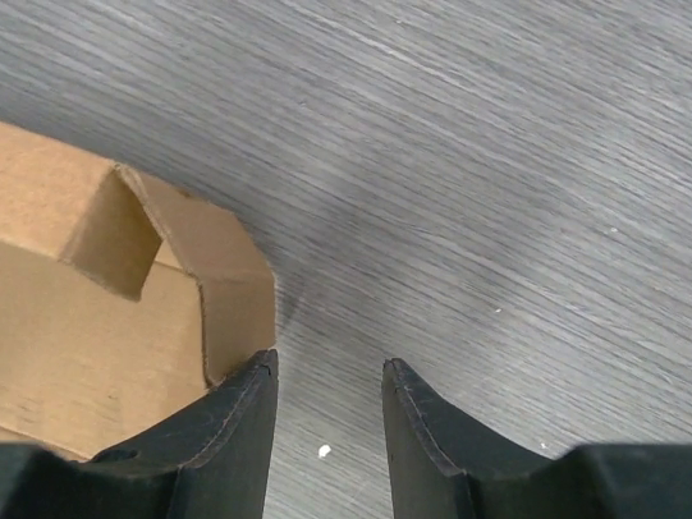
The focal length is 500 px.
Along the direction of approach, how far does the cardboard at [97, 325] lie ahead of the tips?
roughly 0.037 m
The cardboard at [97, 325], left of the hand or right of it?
left
